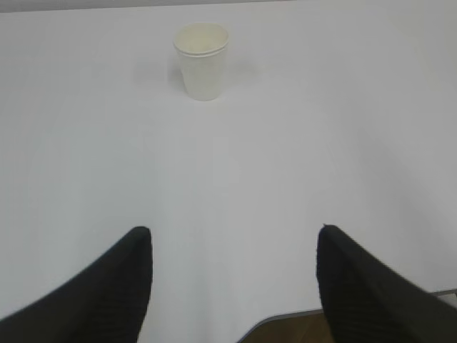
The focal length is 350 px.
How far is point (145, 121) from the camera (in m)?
0.483
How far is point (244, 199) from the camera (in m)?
0.407
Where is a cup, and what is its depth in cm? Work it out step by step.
Position in the image: (201, 42)
Edge pixels: (201, 23), (201, 100)
Apparent size = 100 − 23 = 77 px
Actual size ≈ 10.4 cm
Distance from the camera = focal length × actual size / apparent size = 350 × 10.4 / 77 = 47.3 cm
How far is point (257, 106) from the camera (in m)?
0.509
